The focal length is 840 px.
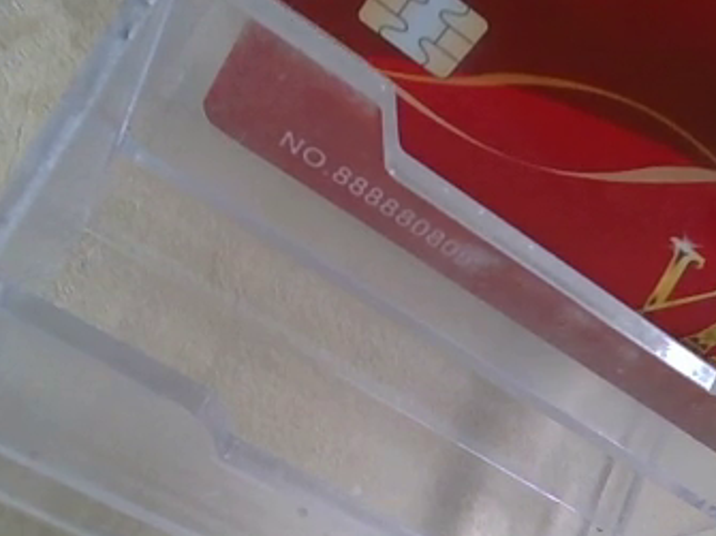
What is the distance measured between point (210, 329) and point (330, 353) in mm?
19

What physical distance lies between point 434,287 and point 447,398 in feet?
0.062

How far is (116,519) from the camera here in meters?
0.118

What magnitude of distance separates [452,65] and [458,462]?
0.074m

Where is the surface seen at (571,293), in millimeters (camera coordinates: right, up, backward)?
(26, -3, -100)

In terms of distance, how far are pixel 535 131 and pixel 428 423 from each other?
6.4 centimetres

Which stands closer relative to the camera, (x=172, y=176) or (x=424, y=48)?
(x=424, y=48)

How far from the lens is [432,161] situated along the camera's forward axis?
9.2 centimetres

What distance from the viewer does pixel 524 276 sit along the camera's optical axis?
0.331 feet

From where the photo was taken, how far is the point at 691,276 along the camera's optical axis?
0.092 metres

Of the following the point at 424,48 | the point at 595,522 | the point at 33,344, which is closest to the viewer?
the point at 424,48

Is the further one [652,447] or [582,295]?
[652,447]

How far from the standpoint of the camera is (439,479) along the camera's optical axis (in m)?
0.135

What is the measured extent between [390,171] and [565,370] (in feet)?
0.218

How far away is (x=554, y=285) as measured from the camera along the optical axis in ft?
0.329

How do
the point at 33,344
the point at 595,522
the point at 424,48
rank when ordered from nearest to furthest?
the point at 424,48 → the point at 33,344 → the point at 595,522

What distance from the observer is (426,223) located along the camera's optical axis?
0.329ft

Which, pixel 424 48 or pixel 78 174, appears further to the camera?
pixel 78 174

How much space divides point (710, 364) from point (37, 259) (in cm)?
9.2

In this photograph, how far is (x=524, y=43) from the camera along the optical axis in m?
0.081

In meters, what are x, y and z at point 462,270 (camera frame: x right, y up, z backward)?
(0.013, 0.000, -0.105)

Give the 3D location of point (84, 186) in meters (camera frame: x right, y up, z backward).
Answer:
(-0.039, 0.011, -0.126)

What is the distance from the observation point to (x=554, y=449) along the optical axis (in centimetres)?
14.3
